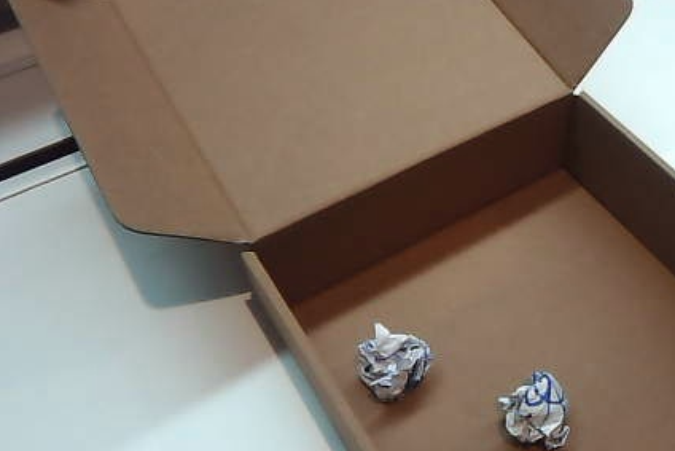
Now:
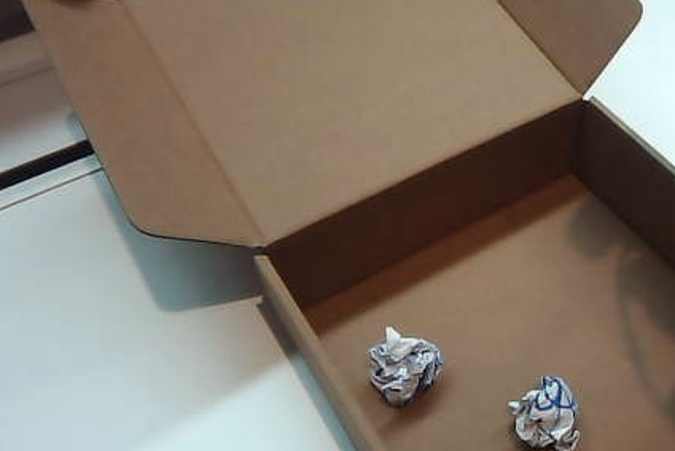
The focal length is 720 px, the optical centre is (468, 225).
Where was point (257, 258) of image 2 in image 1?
[244, 255]
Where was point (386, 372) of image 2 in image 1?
[375, 368]
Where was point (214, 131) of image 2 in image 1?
[201, 127]
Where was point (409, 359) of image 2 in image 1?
[399, 355]
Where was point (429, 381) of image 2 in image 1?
[418, 377]
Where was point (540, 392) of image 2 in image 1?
[530, 388]
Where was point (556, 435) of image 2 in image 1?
[546, 431]
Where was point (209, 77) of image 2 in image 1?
[196, 72]
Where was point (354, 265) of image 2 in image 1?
[343, 261]
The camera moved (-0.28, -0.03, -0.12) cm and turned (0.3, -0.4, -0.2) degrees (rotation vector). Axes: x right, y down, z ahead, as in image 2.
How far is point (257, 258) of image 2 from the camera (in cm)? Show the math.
Match in image 1: (244, 255)
Lens distortion: small
With the camera's turn undone = (244, 255) rotated by (-0.3, 0.4, 0.2) degrees = (249, 258)
Disparity in x = 249 - 257 = -8 px, too small to triangulate
Depth by eye ≈ 33.2 cm
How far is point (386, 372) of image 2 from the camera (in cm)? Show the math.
Match in image 1: (375, 368)
Lens distortion: small
With the camera's turn undone = (375, 368) rotated by (-0.3, 0.4, 0.2) degrees = (380, 371)
Disparity in x = 380 - 386 = -6 px, too small to triangulate
Depth by eye ≈ 33.9 cm
